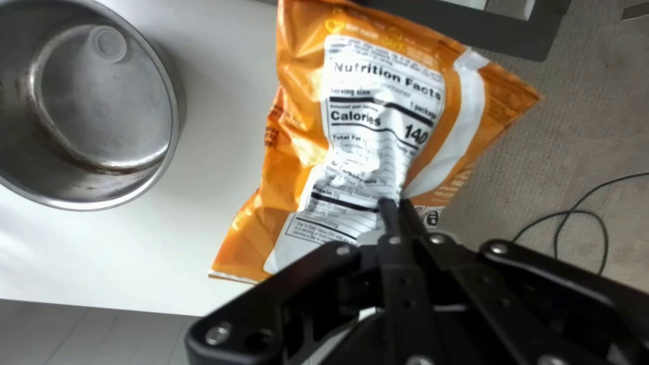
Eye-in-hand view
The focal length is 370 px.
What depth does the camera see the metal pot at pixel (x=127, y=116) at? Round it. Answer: 34 centimetres
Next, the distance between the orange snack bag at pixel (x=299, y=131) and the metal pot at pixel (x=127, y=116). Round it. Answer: 26 centimetres
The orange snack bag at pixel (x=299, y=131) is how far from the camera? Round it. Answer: 16 centimetres
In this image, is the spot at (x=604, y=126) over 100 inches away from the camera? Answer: No
